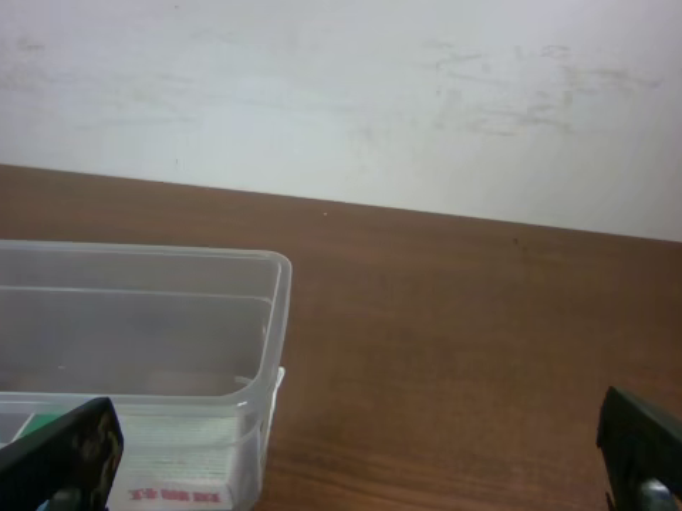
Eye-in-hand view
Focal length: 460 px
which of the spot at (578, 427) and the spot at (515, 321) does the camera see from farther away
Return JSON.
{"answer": "spot at (515, 321)"}
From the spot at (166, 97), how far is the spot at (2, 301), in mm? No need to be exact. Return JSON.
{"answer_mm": 374}
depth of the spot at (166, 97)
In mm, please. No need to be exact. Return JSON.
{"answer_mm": 605}
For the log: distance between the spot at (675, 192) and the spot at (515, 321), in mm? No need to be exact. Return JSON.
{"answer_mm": 318}
